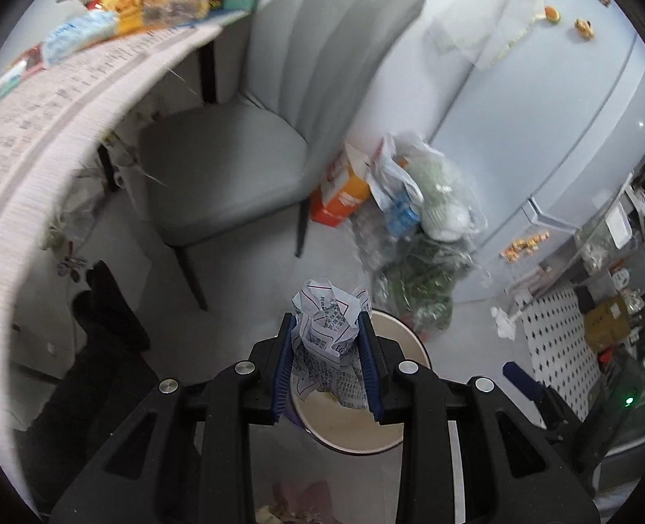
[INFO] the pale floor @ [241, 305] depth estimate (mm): 792
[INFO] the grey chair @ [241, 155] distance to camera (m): 0.504
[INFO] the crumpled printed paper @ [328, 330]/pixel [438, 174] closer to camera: crumpled printed paper @ [328, 330]
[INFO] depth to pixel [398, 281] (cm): 79.7
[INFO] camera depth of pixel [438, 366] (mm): 859
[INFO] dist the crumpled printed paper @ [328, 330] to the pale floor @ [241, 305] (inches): 28.9
